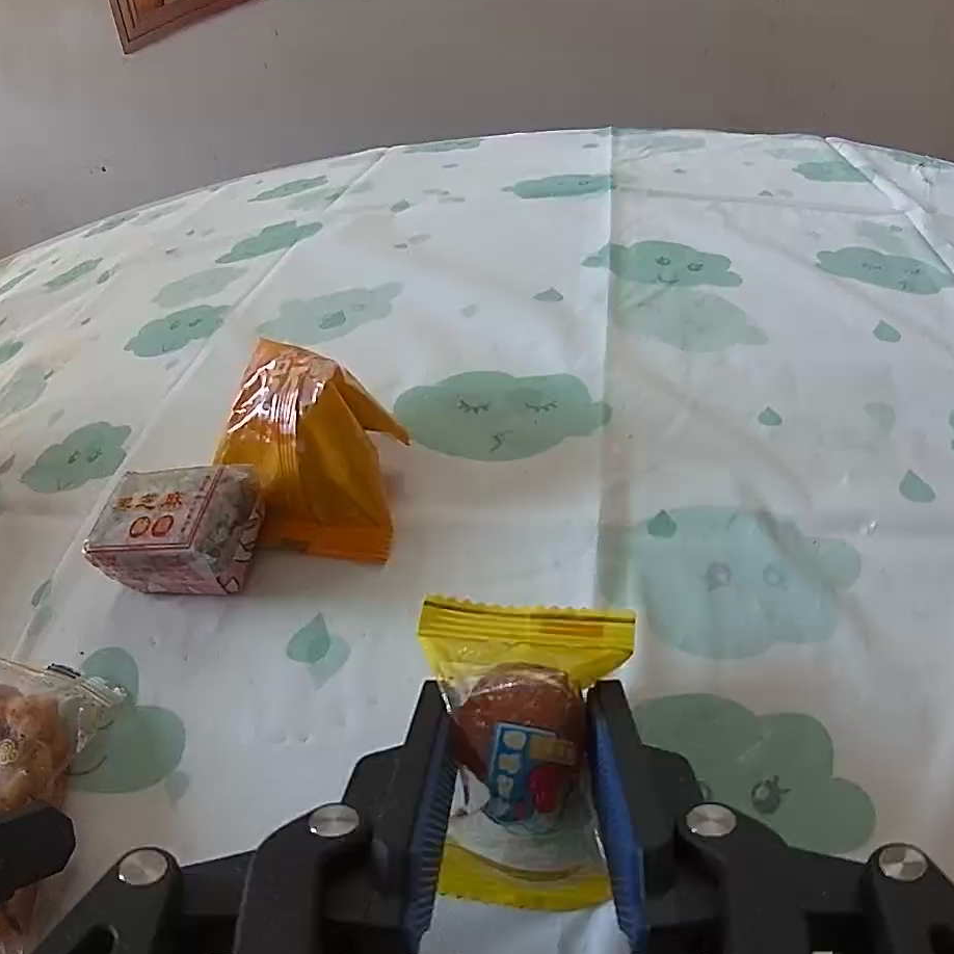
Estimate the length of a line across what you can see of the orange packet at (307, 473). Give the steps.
Real size ≈ 5.3 cm
Edge pixels: (295, 548), (326, 357)
Size in the image = √((326 − 295)² + (548 − 357)²) = 193 px
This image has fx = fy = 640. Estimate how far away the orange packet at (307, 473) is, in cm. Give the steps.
Depth = focal length × real size ÷ size in the image = 640 × 5.3 ÷ 193 = 17.6 cm
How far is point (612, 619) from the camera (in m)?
0.123
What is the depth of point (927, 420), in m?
0.175
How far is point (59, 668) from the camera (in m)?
0.145
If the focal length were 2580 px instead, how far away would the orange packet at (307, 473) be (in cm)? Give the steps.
Depth = focal length × real size ÷ size in the image = 2580 × 5.3 ÷ 193 = 70.8 cm
